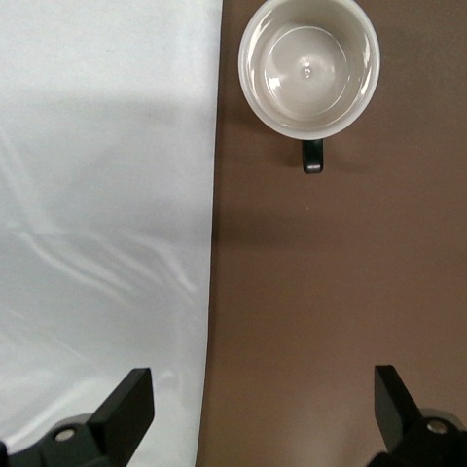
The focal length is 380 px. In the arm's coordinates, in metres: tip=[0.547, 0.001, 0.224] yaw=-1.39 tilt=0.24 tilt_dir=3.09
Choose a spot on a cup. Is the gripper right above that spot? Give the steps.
Cup: pixel (309, 53)
Spot straight below the gripper: (288, 216)
Error right in the image ≈ 0.021 m
Error up in the image ≈ 0.149 m
Image right, in the arm's axes = (cos(yaw), sin(yaw)) = (cos(-1.39), sin(-1.39)) = (0.180, -0.984)
Image up, in the arm's axes = (-sin(yaw), cos(yaw)) = (0.984, 0.180)
Move = error right * image right + error up * image up = 0.021 * (0.180, -0.984) + 0.149 * (0.984, 0.180) = (0.150, 0.006) m
New position = tip + move = (0.547, 0.001) + (0.150, 0.006) = (0.697, 0.007) m
Length of the move = sqrt(0.150^2 + 0.006^2) = 0.150 m
Lined up (within 0.02 m)? 0.150 >= 0.02, so no
